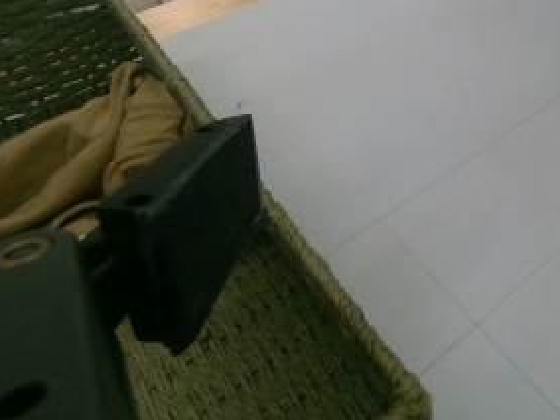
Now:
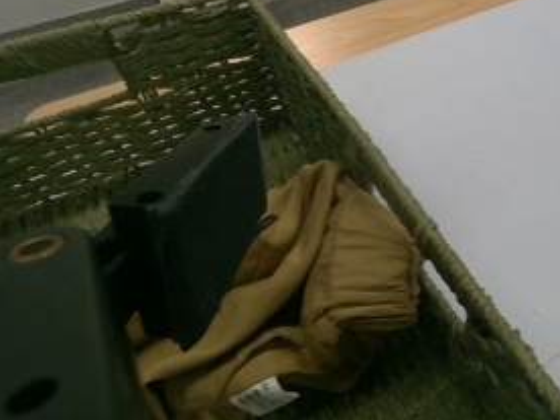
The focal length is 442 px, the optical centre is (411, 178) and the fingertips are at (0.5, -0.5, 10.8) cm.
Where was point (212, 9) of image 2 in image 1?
out of view
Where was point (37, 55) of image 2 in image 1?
out of view
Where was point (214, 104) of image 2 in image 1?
[69, 55]
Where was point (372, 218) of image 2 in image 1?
[158, 95]
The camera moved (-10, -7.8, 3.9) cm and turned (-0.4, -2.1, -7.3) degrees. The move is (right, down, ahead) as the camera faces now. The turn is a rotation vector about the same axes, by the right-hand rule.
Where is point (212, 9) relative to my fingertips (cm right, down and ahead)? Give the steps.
Match in image 1: out of view, so can't triangulate
Depth ~ 26.3 cm
Right of the camera ~ -12.0 cm
Down from the camera ~ -10.2 cm
Offset = (right, down, depth) - fingertips = (-12.0, -10.2, 26.3) - (0.5, -0.5, 10.8) = (-12.5, -9.7, 15.5) cm
Is that point where the fingertips would close? no
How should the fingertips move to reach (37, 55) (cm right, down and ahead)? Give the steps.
Match in image 1: out of view, so can't triangulate
Depth ~ 23.0 cm
Right of the camera ~ -19.7 cm
Down from the camera ~ -6.5 cm
Offset = (right, down, depth) - fingertips = (-19.7, -6.5, 23.0) - (0.5, -0.5, 10.8) = (-20.2, -6.0, 12.2) cm
Is that point where the fingertips would close? no
